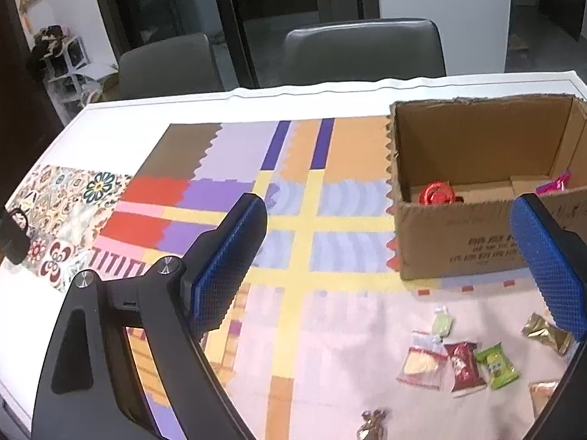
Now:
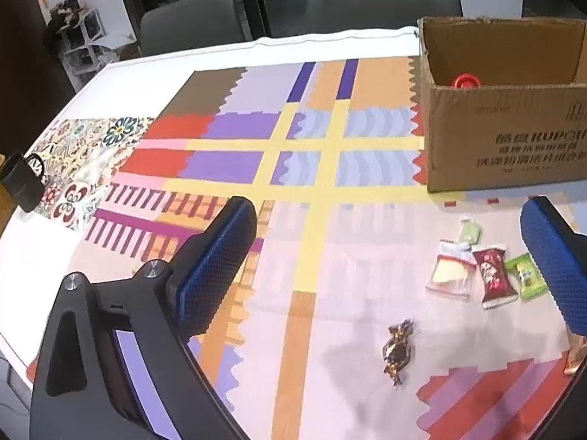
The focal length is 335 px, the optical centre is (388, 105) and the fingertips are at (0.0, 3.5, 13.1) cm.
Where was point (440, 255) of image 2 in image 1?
[411, 348]
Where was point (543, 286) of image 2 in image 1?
[513, 373]
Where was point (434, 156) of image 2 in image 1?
[405, 254]
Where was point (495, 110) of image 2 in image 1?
[466, 222]
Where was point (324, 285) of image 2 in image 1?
[301, 372]
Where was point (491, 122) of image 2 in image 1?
[463, 230]
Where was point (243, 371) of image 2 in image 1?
out of view
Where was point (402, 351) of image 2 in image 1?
[375, 436]
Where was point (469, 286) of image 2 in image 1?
[439, 377]
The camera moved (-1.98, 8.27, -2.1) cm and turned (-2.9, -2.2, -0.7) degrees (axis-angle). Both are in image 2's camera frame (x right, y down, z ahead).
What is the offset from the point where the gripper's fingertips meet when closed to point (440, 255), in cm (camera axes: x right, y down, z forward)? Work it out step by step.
In image 1: (411, 348)
Lens distortion: too large to triangulate
Depth by eye: about 30.2 cm
Right of the camera: about 5.1 cm
Down from the camera: about 14.7 cm
Offset = (right, down, depth) - fingertips = (5.1, 14.7, 30.2) - (0.0, 3.5, 13.1) = (5.1, 11.2, 17.1) cm
Between the fingers? no
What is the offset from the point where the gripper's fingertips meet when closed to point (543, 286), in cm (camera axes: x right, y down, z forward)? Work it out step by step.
In image 1: (513, 373)
Lens distortion: too large to triangulate
Depth by eye: about 25.9 cm
Right of the camera: about 14.8 cm
Down from the camera: about 17.2 cm
Offset = (right, down, depth) - fingertips = (14.8, 17.2, 25.9) - (0.0, 3.5, 13.1) = (14.8, 13.7, 12.8) cm
Between the fingers? no
